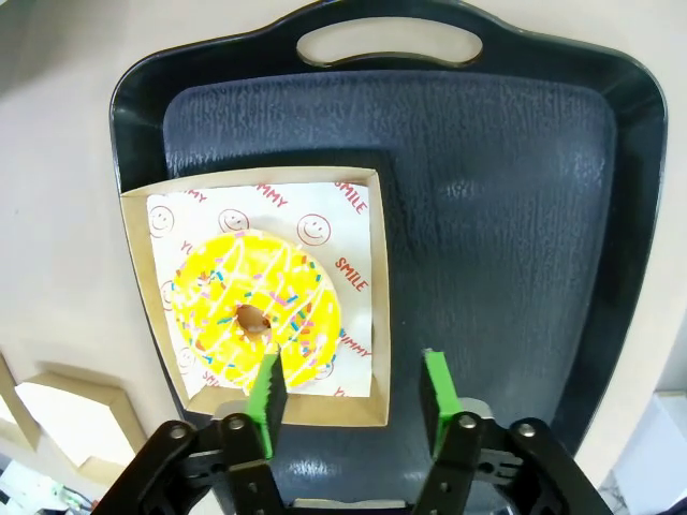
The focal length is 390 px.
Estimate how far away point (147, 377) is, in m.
0.27
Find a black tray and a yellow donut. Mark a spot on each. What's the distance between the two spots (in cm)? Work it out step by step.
Black tray: pixel (515, 215), depth ≈ 19.1 cm
Yellow donut: pixel (256, 311), depth ≈ 19.0 cm
Gap in the image plane ≈ 14.3 cm
Depth gap = 19.1 − 19.0 = 0.1 cm
Straight-line distance = √(gap in the image plane² + depth gap²) = √(14.3² + 0.1²) = 14.3 cm
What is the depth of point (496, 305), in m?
0.21
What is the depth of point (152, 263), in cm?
19.2
